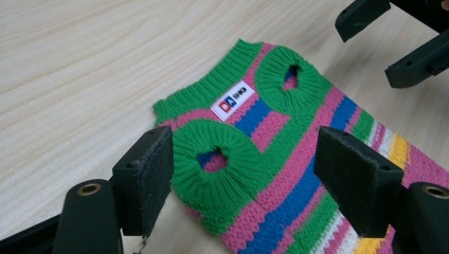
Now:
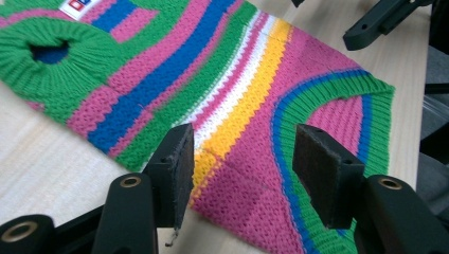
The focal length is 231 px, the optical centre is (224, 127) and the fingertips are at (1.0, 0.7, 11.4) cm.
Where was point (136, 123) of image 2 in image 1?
[279, 246]
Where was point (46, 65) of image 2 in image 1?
[206, 173]
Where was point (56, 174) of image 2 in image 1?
out of view
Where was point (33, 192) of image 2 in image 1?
out of view
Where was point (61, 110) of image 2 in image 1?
[219, 224]
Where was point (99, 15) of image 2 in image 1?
[240, 117]
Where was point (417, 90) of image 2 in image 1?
out of view
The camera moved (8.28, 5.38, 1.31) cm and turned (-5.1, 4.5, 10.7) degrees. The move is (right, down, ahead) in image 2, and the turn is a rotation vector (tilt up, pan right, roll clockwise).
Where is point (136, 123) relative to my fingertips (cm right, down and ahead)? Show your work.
Match in image 1: (279, 246)
Lens distortion: small
With the camera's turn undone = (279, 246) rotated by (5.1, -4.5, -10.7) degrees = (277, 210)
Disparity in x = 277 - 136 = 141 px
Pixels from centre = 277 - 224 = 53 px
Depth = (focal length * move right - pixels from centre * move ahead) / disparity = (231 * 8.28 - 53 * 1.31) / 141 = (1912.68 - 69.43) / 141 = 1843.25 / 141 = 13.1 cm
Right of the camera = (x - centre x) * depth / focal length = (136 - 224) * 13.1 / 231 = -5.0 cm
Down from the camera = (y - centre y) * depth / focal length = (123 - 127) * 13.1 / 231 = -0.2 cm
Offset = (right, down, depth) - fingertips = (-5.0, -0.2, 13.1) - (1.0, 0.7, 11.4) = (-6.0, -0.9, 1.7) cm
Between the fingers? no
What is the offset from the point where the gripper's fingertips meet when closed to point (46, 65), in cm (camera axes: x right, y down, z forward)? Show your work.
Match in image 1: (206, 173)
Lens distortion: small
With the camera's turn undone = (206, 173) rotated by (5.1, -4.5, -10.7) degrees = (195, 157)
Disparity in x = 195 - 46 = 149 px
Pixels from centre = 195 - 224 = -29 px
Depth = (focal length * move right - pixels from centre * move ahead) / disparity = (231 * 8.28 - (-29) * 1.31) / 149 = (1912.68 - (-37.99)) / 149 = 1950.67 / 149 = 13.1 cm
Right of the camera: about -10.3 cm
Down from the camera: about -3.6 cm
Offset = (right, down, depth) - fingertips = (-10.3, -3.6, 13.1) - (1.0, 0.7, 11.4) = (-11.3, -4.3, 1.7) cm
Between the fingers? no
